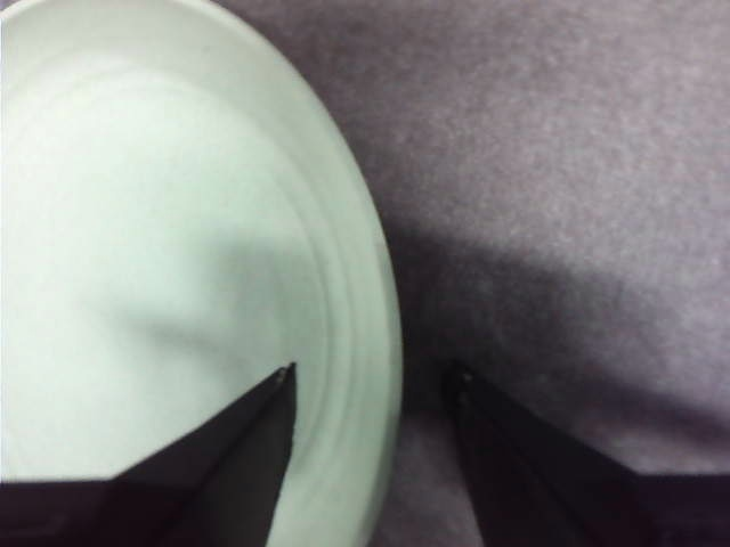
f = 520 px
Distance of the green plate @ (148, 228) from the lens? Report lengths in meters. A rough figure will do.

0.15 m.

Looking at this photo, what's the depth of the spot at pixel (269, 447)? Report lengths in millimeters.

106 mm.

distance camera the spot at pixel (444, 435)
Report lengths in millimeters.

131 mm.

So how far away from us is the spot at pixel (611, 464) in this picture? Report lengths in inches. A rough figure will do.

3 in.

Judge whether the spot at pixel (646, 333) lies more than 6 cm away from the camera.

Yes.

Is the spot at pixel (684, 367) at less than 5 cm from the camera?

No.

